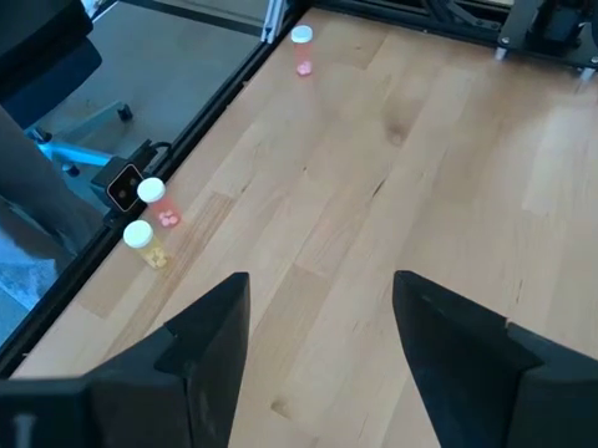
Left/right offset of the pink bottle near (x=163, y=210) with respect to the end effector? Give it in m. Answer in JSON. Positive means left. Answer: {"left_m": 0.153}
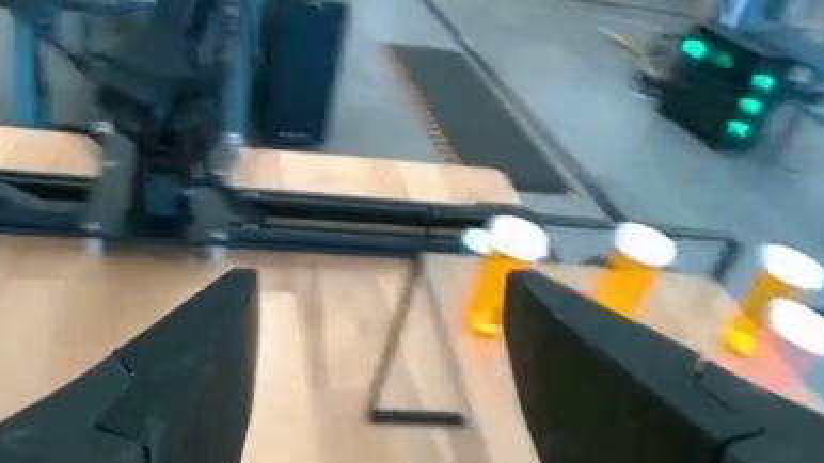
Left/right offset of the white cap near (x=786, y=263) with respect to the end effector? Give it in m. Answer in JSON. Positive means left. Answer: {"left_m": -0.230}
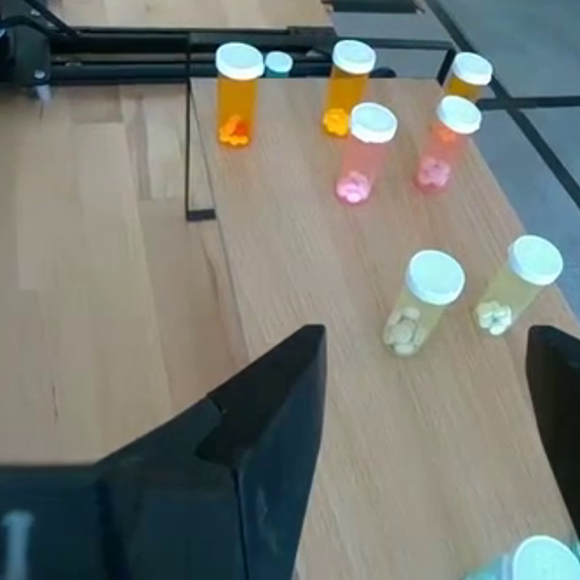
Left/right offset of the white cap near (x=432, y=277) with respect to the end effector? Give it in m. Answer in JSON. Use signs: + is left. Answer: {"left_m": -0.020}
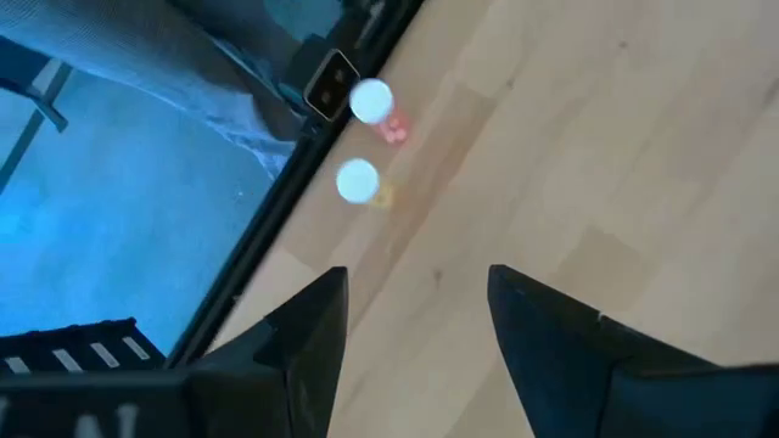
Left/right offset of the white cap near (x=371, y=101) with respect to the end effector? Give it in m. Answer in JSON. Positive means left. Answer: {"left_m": 0.021}
